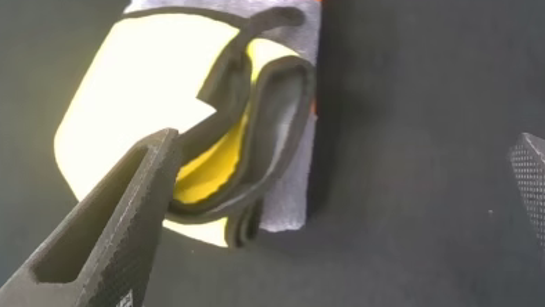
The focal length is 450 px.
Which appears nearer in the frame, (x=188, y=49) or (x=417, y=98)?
(x=188, y=49)

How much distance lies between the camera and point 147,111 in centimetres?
27.0

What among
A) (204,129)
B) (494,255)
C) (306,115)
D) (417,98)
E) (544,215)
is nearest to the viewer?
(544,215)

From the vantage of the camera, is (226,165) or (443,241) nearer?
(226,165)

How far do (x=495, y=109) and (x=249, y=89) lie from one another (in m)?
0.174

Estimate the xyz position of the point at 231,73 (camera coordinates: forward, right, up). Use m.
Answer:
(0.271, -0.023, 0.047)

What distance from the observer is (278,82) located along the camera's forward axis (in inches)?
10.68

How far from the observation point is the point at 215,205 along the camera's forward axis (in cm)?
25.1

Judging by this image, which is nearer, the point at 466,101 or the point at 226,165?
the point at 226,165

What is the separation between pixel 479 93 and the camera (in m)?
0.308

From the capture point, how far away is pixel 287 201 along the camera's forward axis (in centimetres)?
31.4

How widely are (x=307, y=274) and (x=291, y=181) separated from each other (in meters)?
0.082

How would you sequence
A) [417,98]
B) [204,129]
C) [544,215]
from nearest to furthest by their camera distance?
[544,215] → [204,129] → [417,98]

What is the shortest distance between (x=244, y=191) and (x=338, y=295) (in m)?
0.132

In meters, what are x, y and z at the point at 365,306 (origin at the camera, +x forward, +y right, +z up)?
(0.327, 0.070, -0.114)

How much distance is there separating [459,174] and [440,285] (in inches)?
3.16

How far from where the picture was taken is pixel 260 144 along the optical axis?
0.881 ft

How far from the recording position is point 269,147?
269 mm

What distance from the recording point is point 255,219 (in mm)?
299

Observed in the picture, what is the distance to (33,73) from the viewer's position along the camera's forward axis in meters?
0.458

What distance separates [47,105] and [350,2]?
301mm

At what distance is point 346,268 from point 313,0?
196 mm

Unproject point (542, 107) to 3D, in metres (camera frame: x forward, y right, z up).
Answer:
(0.292, 0.185, 0.032)
